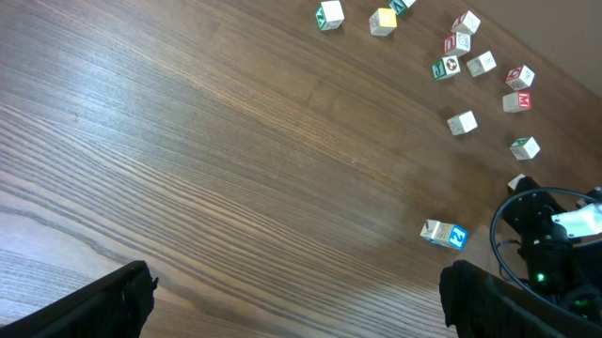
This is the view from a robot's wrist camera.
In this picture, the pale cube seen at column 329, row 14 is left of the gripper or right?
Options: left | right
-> right
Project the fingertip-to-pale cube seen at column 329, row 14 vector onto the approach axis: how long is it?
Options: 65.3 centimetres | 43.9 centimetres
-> 43.9 centimetres
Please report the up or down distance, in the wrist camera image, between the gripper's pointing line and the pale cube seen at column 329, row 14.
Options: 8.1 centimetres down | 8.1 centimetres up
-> 8.1 centimetres up
